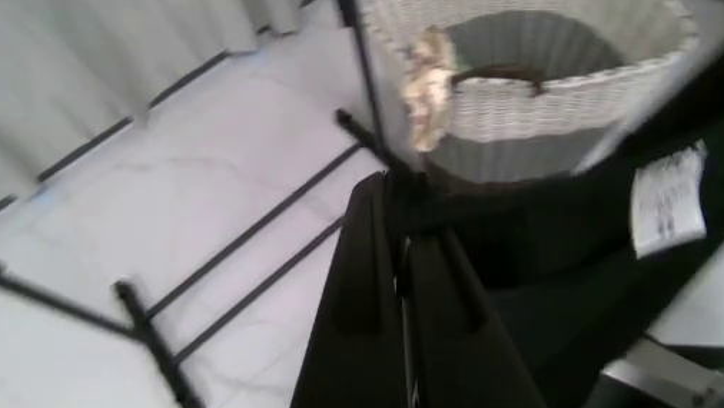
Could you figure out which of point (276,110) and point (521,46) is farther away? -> point (276,110)
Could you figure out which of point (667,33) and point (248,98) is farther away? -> point (248,98)
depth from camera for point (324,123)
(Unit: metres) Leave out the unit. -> 1.31
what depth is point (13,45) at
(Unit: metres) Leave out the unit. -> 1.13
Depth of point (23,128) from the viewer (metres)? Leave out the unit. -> 1.27
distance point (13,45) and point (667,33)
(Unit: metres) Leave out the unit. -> 1.42
